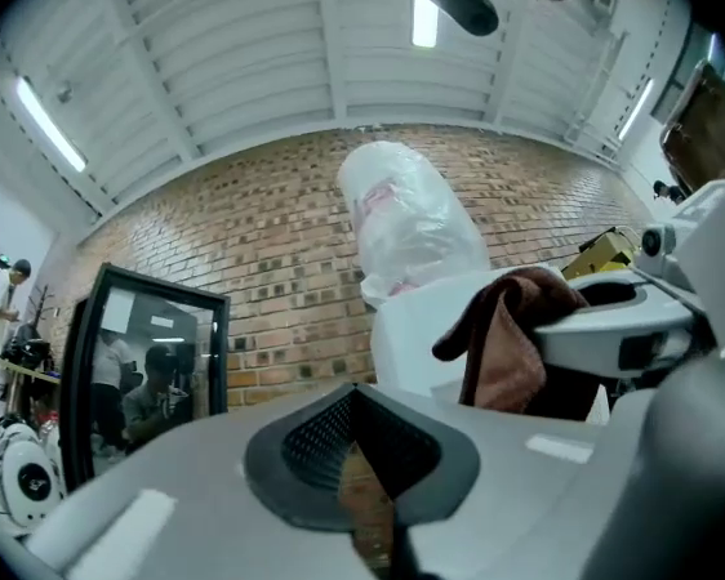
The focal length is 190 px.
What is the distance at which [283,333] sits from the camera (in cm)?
60.5

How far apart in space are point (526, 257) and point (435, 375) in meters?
0.912

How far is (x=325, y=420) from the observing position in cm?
7.6

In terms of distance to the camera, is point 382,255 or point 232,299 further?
point 232,299

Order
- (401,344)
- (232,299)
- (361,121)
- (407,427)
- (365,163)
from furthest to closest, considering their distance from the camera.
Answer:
1. (361,121)
2. (232,299)
3. (365,163)
4. (401,344)
5. (407,427)

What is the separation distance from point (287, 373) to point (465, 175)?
1.316 metres

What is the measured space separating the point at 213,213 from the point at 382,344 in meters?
1.183

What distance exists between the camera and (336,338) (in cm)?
60.1

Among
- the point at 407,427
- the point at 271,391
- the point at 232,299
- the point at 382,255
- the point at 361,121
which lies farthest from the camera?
the point at 361,121

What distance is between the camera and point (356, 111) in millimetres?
1418

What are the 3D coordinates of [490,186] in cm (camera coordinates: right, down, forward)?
(75.2, -59.9, 94.3)

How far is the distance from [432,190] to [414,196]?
0.049 metres

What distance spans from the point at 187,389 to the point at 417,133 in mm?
1881

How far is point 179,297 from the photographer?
399 millimetres

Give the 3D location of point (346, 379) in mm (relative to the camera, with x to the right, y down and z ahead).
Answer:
(-46, 269, 548)

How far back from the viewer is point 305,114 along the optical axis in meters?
1.369

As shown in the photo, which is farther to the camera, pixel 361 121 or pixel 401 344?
pixel 361 121

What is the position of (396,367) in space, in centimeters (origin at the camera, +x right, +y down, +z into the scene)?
(3.3, 7.5, 17.9)

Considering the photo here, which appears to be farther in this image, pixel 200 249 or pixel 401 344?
pixel 200 249

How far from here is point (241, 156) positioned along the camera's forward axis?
3.706 feet

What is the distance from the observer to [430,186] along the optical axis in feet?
1.132

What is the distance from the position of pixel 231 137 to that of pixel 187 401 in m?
2.207

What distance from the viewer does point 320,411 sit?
0.241 feet
